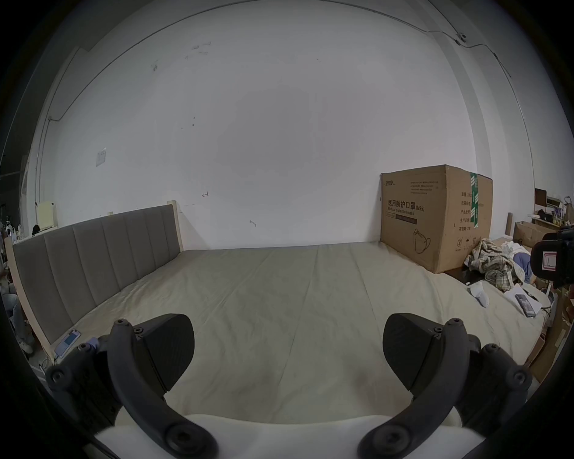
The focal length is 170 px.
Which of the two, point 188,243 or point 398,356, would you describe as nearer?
point 398,356

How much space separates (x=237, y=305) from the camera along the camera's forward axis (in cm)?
53.0

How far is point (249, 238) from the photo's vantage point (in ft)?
3.892

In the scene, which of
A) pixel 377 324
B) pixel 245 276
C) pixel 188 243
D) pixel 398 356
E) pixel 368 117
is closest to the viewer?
pixel 398 356

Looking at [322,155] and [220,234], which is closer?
[322,155]

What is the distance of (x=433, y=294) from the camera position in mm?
450

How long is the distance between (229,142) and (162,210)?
0.648 m

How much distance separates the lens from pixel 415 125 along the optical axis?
0.970 metres

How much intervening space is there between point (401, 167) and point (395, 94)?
0.635 metres

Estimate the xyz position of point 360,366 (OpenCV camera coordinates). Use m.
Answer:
(0.157, 0.295, 0.272)

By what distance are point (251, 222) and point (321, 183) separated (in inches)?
21.43

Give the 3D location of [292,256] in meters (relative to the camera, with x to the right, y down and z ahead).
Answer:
(0.031, 0.152, 0.972)

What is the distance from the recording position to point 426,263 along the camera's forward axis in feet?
2.180

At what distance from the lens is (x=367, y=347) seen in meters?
0.321

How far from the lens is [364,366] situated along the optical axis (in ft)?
0.883

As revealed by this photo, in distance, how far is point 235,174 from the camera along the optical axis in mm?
1096

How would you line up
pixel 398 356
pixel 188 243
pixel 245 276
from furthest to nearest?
pixel 188 243 > pixel 245 276 > pixel 398 356

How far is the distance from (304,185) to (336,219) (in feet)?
1.041

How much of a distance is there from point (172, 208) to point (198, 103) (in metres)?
0.828

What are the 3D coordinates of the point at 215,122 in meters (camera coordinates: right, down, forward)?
(-0.511, -0.765, 1.010)

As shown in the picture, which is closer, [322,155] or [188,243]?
[322,155]

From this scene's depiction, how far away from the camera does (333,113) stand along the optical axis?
39.08 inches

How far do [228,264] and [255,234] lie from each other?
35.2cm
